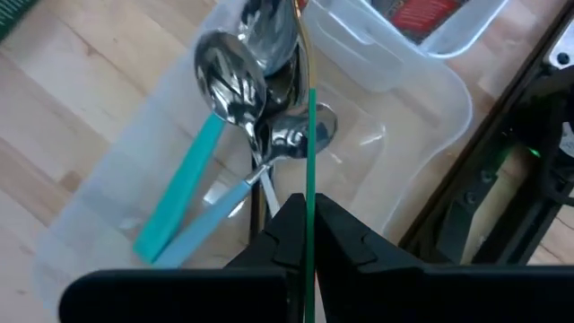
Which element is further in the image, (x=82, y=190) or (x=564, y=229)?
(x=564, y=229)

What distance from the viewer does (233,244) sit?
0.209m

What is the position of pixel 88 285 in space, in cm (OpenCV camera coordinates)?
(-2.4, 1.6, 3.6)

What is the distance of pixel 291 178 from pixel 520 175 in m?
0.182

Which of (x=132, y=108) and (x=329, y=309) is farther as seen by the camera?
(x=132, y=108)

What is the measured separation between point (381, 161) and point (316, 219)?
15.3 cm

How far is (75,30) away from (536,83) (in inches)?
13.25

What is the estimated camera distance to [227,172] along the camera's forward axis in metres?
0.215

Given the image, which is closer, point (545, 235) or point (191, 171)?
point (191, 171)

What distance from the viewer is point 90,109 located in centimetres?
21.1

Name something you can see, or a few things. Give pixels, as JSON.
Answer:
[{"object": "thin green-handled utensil", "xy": [311, 135]}, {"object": "clear cutlery tray", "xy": [430, 135]}]

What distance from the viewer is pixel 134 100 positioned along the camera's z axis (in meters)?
0.215

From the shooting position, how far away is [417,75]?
23.5cm

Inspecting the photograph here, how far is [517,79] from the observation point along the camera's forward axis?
0.780ft

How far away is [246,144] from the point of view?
0.218m

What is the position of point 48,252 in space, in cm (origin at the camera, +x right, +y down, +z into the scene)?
(-16.3, 6.4, 19.9)

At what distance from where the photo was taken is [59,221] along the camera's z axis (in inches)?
7.94

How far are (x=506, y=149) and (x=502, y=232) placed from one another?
0.203 ft
